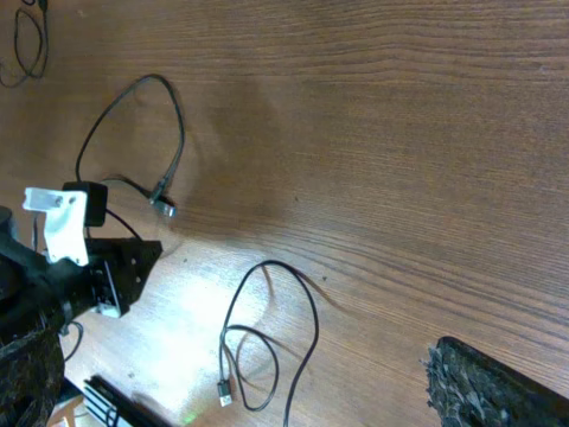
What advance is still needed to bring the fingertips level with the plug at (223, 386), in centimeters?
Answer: Approx. 26cm.
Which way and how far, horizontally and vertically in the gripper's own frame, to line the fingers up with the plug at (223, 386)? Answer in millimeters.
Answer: Left: 34mm, down: 307mm.
